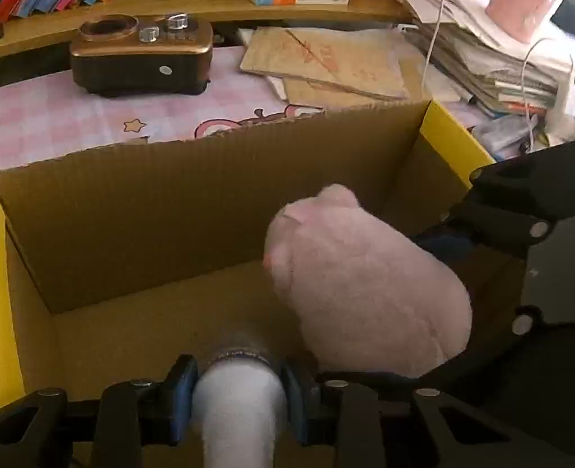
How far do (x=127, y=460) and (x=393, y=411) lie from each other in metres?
0.06

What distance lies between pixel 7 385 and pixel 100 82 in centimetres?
32.6

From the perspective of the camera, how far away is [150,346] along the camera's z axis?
8.86 inches

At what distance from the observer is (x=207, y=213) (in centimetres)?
21.3

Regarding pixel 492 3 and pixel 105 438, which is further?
pixel 492 3

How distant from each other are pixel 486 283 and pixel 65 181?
0.715 feet

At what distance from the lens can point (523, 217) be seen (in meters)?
0.14

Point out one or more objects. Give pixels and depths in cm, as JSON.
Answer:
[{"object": "cardboard box", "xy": [152, 207], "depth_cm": 19.1}, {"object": "bottle", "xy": [238, 401], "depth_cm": 11.5}]

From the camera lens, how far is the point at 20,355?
119 millimetres

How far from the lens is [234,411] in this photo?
0.371ft

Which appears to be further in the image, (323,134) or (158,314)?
(158,314)

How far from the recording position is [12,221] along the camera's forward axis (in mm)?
154

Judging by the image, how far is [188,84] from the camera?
0.37 m

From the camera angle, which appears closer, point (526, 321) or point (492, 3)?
point (526, 321)

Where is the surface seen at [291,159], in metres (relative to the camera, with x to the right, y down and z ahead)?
(0.002, -0.037, 0.209)

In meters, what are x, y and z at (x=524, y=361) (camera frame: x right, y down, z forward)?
(0.071, 0.035, 0.104)

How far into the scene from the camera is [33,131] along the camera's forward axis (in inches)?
12.50

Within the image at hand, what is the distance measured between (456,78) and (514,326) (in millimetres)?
481
